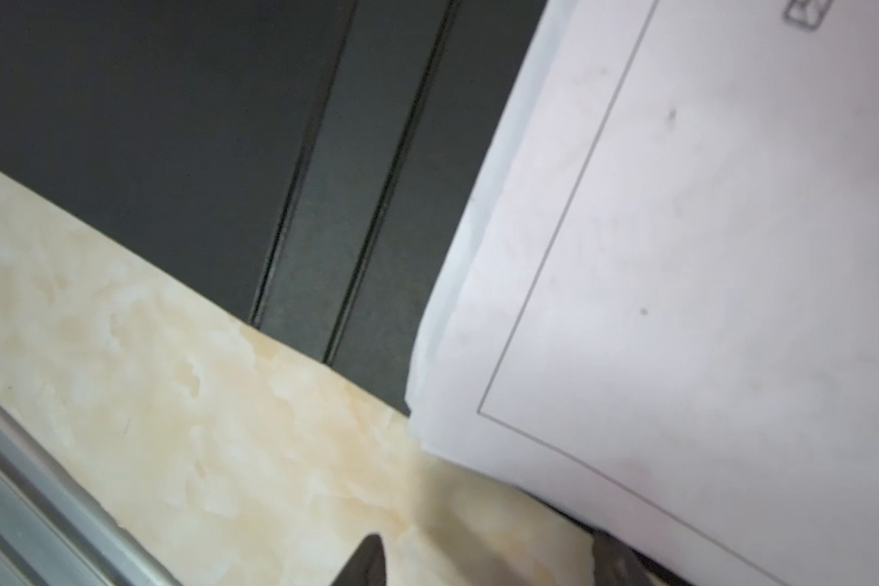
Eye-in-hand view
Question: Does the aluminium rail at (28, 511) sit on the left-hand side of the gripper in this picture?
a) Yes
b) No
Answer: a

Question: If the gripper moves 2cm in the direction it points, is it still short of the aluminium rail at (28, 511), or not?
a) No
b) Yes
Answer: b

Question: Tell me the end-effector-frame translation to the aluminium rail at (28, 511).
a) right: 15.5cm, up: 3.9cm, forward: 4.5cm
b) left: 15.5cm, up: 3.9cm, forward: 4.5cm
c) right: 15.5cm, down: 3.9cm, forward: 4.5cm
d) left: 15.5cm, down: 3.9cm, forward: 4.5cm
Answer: d

